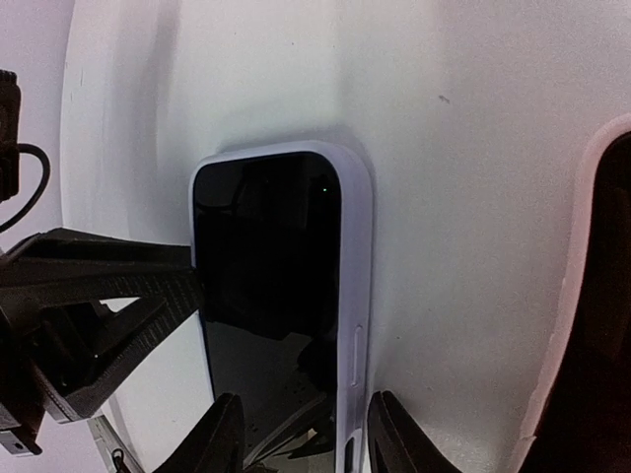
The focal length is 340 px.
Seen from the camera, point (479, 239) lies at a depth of 7.1 centimetres.
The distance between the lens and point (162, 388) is 21.7 centimetres.
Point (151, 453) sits 30.0 centimetres from the camera.
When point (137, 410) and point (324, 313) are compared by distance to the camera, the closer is point (324, 313).
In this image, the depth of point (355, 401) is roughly 9.1 centimetres.
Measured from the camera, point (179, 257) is 13.6 centimetres away.
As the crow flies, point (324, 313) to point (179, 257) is 7.7 centimetres.
